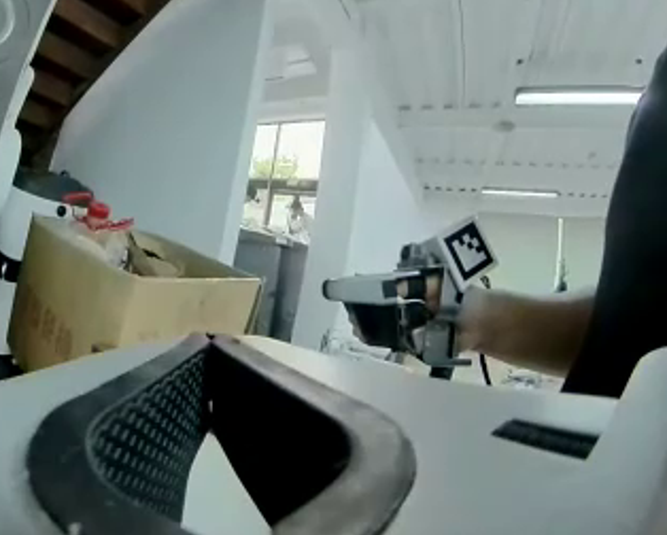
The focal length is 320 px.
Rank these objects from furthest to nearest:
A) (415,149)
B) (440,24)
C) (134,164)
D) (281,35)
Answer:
(415,149)
(281,35)
(440,24)
(134,164)

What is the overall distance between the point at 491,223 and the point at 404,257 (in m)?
6.69

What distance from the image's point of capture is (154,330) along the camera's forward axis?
642mm

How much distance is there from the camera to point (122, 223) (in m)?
0.74

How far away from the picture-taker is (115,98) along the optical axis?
142.6 cm

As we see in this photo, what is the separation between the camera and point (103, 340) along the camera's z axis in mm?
564

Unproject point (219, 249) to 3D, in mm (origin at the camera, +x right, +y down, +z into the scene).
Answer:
(-414, -56, 1155)

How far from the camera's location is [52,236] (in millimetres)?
629

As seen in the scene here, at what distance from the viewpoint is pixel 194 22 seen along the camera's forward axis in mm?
1240

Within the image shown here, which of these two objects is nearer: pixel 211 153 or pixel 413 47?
pixel 211 153

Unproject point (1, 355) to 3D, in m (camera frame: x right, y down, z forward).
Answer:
(-1.303, 0.495, 0.899)

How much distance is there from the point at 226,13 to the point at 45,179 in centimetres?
121.1

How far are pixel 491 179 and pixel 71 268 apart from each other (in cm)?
582.7

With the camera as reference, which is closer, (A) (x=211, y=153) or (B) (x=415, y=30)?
(A) (x=211, y=153)

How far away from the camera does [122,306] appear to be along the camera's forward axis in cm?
55.8

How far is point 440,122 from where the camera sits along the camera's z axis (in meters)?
3.38

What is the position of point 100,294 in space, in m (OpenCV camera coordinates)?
(-0.474, 0.084, 0.569)

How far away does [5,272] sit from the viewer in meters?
0.86

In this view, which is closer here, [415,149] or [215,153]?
[215,153]

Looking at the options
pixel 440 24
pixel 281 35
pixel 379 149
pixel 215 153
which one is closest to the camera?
pixel 215 153

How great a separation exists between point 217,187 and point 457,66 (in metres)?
2.50

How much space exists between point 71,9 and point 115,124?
0.72m

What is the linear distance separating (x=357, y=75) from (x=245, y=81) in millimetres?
1044
